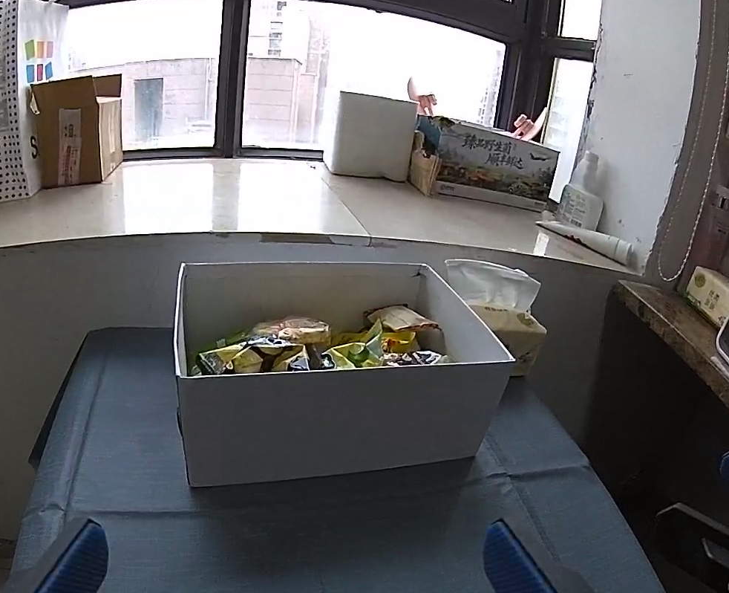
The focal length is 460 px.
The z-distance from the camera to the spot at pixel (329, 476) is 0.386 metres.
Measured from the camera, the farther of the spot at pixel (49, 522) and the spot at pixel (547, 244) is the spot at pixel (547, 244).
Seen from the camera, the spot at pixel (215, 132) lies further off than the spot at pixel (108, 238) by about 0.494 metres.
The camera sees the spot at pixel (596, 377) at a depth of 0.849 metres.
